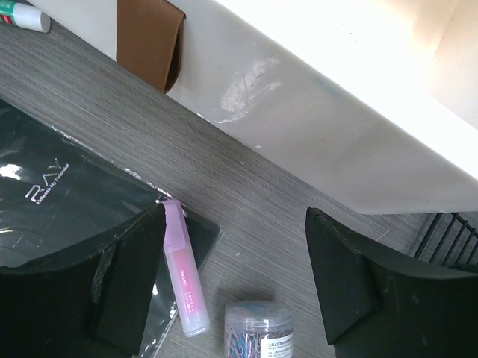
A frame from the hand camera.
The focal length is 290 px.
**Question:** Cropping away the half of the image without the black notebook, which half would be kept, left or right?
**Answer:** left

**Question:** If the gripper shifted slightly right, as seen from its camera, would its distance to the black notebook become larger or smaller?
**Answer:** larger

